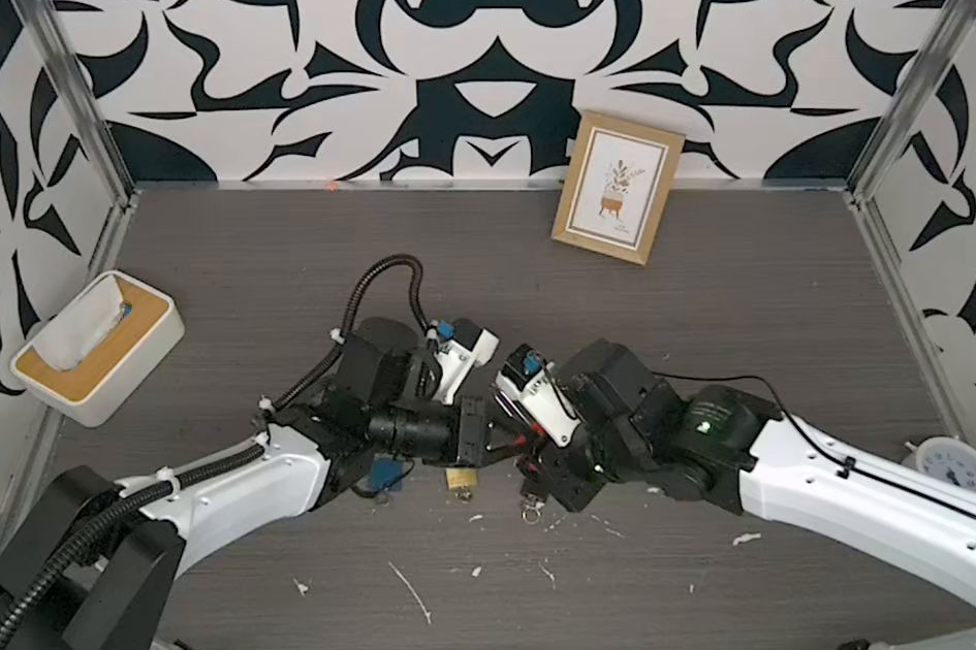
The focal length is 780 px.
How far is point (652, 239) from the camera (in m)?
1.123
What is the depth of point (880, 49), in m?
1.116
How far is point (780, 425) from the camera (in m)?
0.553
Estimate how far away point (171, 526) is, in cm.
47.5
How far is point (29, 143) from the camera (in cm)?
104.0
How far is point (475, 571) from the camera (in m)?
0.865
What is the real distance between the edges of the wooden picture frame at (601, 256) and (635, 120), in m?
0.201
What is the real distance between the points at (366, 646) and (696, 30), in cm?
88.2
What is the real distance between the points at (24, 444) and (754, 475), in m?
0.903
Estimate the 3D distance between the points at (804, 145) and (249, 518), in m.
1.036
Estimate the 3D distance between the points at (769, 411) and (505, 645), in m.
0.427
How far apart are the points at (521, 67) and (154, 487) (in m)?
0.823
